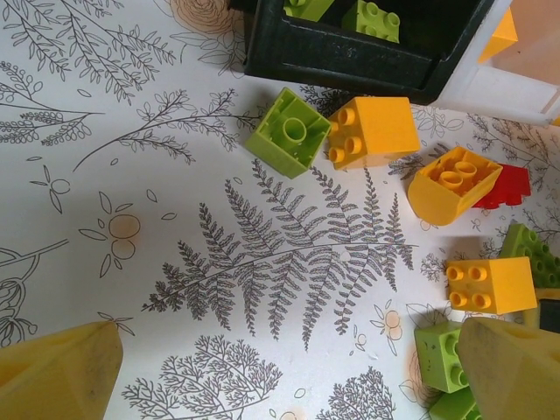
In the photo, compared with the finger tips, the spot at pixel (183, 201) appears higher.
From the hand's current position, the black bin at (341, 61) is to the right.
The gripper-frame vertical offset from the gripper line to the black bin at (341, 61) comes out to 6.5 centimeters up.
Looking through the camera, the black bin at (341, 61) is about 17.2 centimeters away.
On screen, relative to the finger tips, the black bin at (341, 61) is higher.
